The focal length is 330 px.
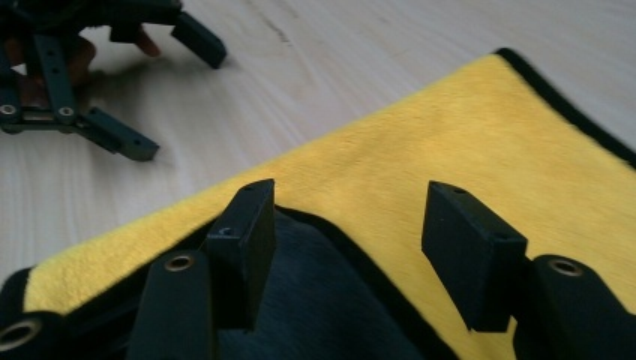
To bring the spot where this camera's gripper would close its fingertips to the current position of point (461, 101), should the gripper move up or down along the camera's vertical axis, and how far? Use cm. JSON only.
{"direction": "up", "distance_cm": 5.7}

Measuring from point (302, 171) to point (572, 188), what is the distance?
0.469 feet

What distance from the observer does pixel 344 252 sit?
0.153 meters

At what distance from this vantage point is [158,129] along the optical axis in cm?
22.8

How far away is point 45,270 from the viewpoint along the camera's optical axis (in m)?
0.155

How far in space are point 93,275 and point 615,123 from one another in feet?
0.970

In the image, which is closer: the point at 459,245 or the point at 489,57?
the point at 459,245

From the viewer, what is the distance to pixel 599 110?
0.649 ft

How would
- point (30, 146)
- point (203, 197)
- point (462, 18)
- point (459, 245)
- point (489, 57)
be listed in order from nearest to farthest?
1. point (459, 245)
2. point (203, 197)
3. point (489, 57)
4. point (30, 146)
5. point (462, 18)

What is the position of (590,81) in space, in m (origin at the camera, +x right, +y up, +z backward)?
(0.179, 0.065, -0.212)

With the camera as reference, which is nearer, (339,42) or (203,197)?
(203,197)

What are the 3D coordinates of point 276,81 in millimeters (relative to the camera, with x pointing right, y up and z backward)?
(-30, 74, -243)

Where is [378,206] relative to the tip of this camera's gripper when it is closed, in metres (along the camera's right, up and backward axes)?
(0.023, -0.005, -0.058)

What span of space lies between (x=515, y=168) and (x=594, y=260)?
0.056m

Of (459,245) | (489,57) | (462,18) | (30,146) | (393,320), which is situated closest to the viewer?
(459,245)

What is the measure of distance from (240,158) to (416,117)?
0.360ft

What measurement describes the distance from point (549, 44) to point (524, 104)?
7.8 centimetres

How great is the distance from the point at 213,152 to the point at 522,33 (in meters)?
0.245

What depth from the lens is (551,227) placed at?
0.160 metres

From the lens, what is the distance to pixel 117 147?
19.1cm

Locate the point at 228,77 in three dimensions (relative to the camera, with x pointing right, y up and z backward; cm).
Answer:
(-6.8, 8.0, -25.2)

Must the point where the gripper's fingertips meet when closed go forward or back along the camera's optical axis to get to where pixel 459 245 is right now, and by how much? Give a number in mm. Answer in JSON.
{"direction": "back", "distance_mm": 31}

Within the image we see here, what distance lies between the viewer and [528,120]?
19.6cm

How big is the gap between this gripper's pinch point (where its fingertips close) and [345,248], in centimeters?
4.8

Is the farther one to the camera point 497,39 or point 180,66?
point 180,66

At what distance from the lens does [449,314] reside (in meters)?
0.139

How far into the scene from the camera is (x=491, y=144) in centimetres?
19.0
